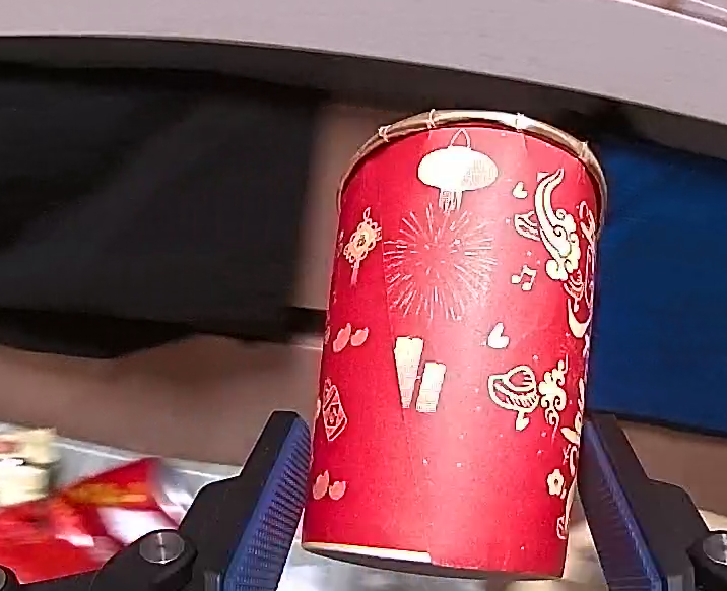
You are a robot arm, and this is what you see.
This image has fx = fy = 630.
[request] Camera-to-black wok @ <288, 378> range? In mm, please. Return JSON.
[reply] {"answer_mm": null}
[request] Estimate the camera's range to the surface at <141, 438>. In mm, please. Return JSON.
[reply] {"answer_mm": 447}
